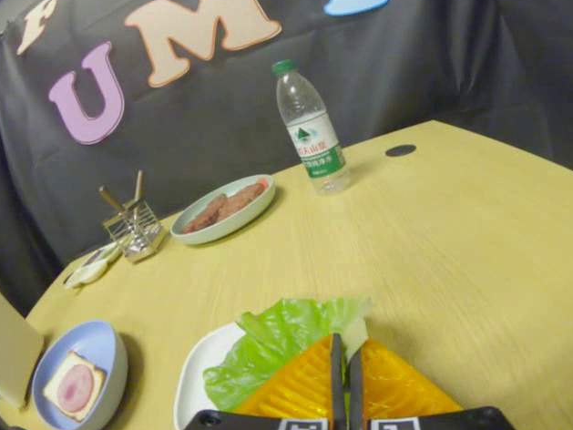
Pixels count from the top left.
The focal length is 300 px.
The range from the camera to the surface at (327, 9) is 585 millimeters.
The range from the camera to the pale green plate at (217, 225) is 452 millimeters.
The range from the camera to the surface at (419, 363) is 152 millimeters.
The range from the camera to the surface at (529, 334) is 124 millimeters.
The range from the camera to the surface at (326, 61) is 661 millimeters.
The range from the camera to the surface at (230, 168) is 817 millimeters.
